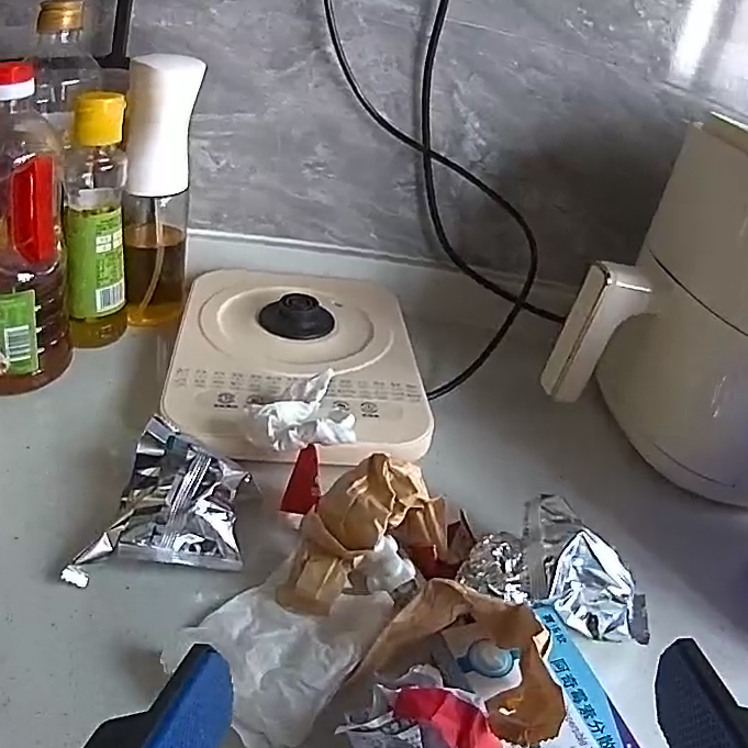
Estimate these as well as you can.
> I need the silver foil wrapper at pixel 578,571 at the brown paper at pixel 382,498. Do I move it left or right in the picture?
left
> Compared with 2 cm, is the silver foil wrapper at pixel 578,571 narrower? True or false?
False.
